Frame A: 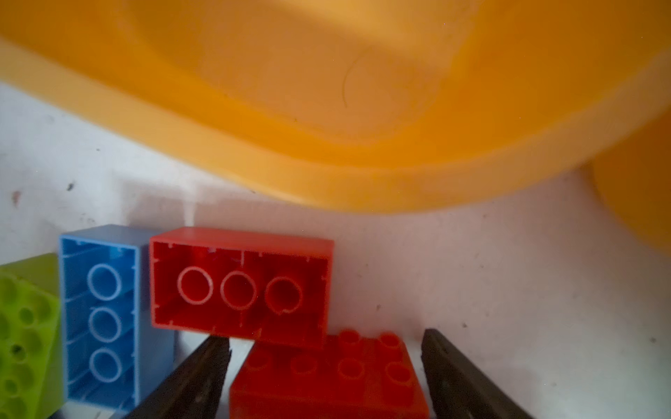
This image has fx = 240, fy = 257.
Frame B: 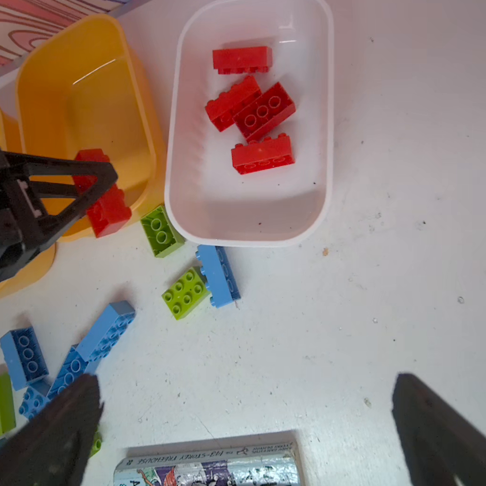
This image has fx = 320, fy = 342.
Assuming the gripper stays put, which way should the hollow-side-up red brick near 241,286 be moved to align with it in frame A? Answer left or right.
right
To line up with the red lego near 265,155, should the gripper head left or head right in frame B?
right
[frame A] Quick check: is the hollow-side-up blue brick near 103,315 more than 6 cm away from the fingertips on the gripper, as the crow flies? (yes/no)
yes
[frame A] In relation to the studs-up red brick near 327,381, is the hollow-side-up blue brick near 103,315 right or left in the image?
left
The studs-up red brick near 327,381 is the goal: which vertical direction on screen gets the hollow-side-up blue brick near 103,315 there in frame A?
down
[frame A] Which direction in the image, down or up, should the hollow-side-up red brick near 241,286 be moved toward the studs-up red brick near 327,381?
down
